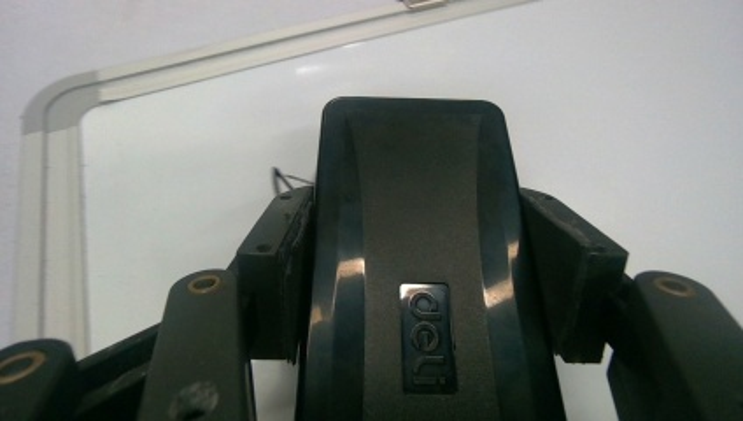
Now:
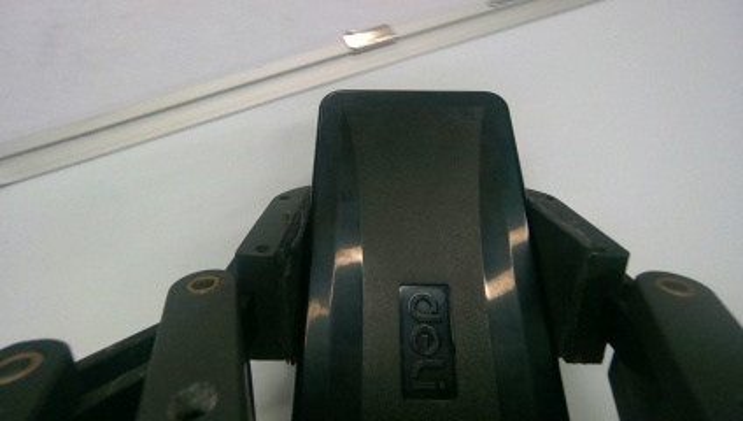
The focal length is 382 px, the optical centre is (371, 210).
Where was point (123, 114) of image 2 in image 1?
[211, 51]
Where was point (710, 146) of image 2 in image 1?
[721, 104]
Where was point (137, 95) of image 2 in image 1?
[214, 42]
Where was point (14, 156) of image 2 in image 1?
[119, 80]
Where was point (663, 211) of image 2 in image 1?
[680, 152]
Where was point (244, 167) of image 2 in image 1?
[317, 98]
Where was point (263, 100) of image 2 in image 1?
[333, 45]
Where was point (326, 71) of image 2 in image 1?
[387, 24]
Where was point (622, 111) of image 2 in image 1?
[643, 73]
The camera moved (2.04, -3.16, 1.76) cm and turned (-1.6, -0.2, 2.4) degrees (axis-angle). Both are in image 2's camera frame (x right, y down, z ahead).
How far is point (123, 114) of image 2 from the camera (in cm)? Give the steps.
Same point in image 1: (211, 51)
Lens distortion: small
With the camera's turn undone = (211, 51) rotated by (1.6, 0.2, -2.4) degrees = (204, 46)
Disparity in x = 204 - 123 = 81 px
Pixels from centre = 204 - 371 = -167 px
Depth = (focal length * move right - pixels from centre * move ahead) / disparity = (382 * 2.04 - (-167) * 1.76) / 81 = (779.28 - (-293.92)) / 81 = 1073.2 / 81 = 13.2 cm
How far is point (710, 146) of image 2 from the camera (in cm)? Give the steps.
Same point in image 1: (721, 104)
Lens distortion: small
With the camera's turn undone = (721, 104) rotated by (1.6, 0.2, -2.4) degrees = (722, 77)
Disparity in y = 77 - 146 = -69 px
Pixels from centre = 77 - 210 = -133 px
Depth = (focal length * move down - pixels from centre * move ahead) / disparity = (382 * (-3.16) - (-133) * 1.76) / (-69) = (-1207.12 - (-234.08)) / (-69) = -973.04 / (-69) = 14.1 cm
